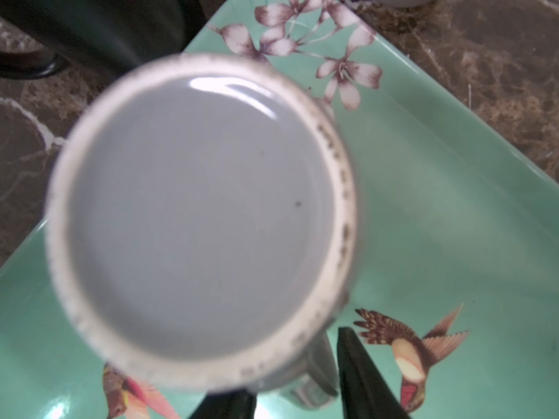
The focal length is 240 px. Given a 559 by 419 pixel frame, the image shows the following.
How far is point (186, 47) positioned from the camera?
14.3 cm

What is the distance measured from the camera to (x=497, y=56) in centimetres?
13.5

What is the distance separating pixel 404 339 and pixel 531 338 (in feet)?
0.230

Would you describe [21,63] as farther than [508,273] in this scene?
Yes

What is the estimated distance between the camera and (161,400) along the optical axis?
144 millimetres

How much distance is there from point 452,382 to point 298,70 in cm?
19.2

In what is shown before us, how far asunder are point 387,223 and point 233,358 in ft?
0.395

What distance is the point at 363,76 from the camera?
0.460ft

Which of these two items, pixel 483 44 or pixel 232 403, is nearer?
pixel 232 403

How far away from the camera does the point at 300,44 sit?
0.146 m

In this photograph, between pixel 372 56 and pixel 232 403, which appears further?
pixel 372 56

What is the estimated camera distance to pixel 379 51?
0.421 ft

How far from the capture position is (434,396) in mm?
125

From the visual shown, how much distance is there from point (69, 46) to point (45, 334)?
154mm

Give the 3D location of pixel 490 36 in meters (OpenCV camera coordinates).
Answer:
(0.133, -0.101, 0.136)

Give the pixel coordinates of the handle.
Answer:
(309, 370)

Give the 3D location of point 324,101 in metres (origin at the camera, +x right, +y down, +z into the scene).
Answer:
(0.028, -0.062, 0.142)

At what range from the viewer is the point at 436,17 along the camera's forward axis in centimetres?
14.1
